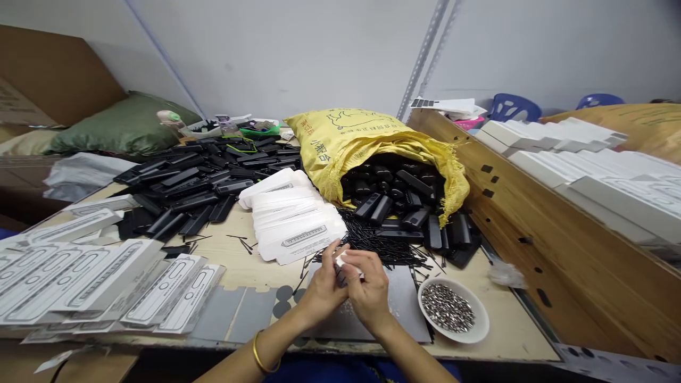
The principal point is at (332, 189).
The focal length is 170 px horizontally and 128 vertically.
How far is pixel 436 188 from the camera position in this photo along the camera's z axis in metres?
0.51

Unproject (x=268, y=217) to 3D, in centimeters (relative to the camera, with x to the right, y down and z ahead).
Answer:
(-17.4, 10.2, 45.6)

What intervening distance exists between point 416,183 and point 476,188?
178mm

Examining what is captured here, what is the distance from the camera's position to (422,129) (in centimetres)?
79.7

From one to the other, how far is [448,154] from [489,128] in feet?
0.55

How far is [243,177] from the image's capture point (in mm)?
641

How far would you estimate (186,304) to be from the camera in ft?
1.04

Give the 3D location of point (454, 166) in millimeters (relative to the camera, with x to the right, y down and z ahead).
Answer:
(325, -81, 445)

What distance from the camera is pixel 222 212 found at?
0.51 m

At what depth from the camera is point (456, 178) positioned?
449mm

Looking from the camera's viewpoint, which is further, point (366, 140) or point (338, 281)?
point (366, 140)

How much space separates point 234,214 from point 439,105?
1.01m

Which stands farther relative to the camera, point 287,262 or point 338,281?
point 287,262

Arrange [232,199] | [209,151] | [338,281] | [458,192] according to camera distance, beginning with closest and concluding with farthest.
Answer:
1. [338,281]
2. [458,192]
3. [232,199]
4. [209,151]

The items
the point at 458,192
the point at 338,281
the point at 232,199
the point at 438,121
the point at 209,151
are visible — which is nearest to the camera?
the point at 338,281

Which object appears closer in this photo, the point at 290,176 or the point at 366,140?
the point at 366,140

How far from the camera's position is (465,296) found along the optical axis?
336mm

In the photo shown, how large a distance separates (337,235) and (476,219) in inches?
15.93

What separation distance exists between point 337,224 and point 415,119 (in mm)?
865

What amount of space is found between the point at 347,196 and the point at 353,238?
0.19 m

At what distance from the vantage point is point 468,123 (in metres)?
0.73

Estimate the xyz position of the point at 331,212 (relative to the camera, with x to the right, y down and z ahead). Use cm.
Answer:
(-0.3, 8.9, 48.8)

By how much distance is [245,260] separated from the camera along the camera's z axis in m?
0.42
